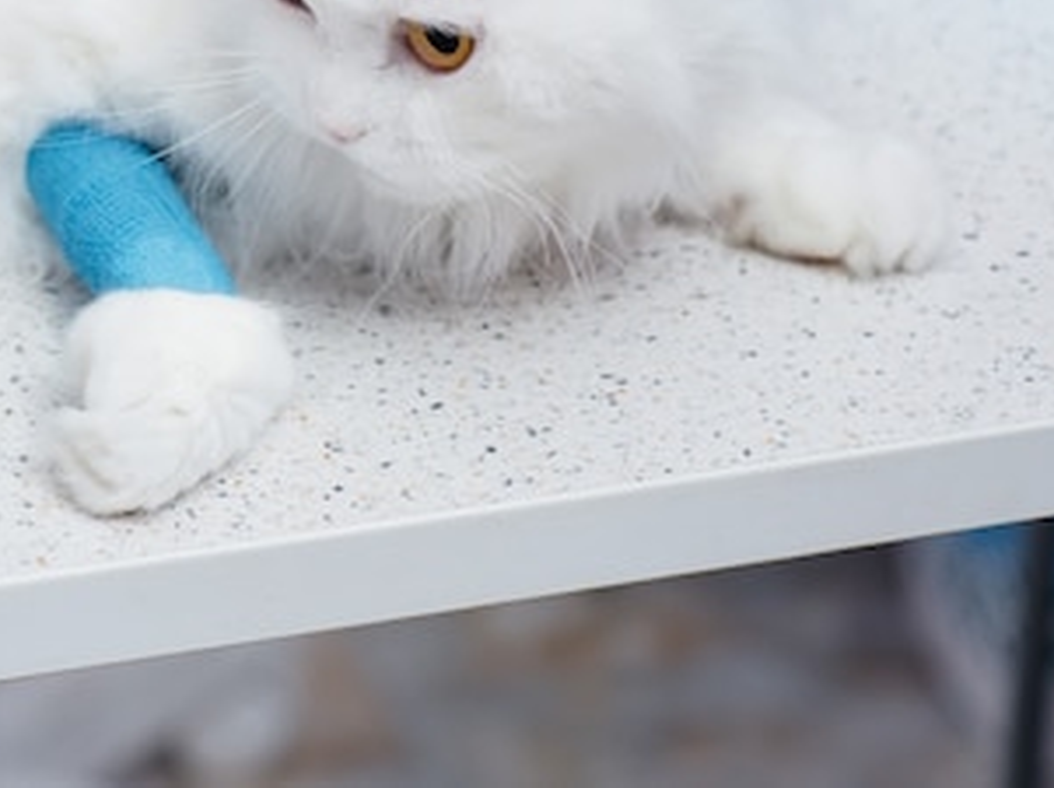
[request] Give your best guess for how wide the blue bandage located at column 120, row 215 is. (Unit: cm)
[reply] approximately 3.6cm
